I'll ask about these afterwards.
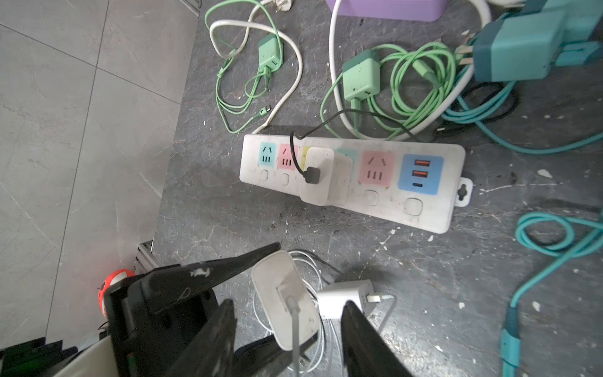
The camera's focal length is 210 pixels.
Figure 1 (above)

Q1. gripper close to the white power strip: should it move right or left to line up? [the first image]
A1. Right.

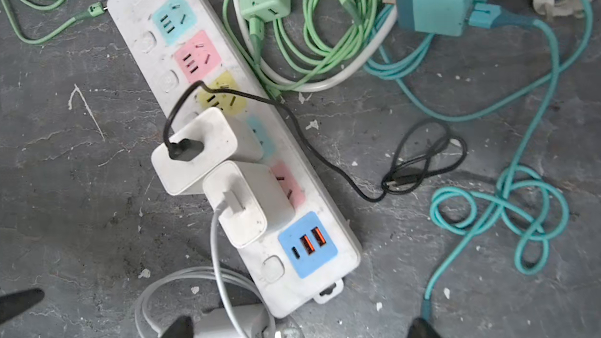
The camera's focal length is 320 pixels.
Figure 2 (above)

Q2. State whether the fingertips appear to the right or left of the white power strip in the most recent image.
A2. Right.

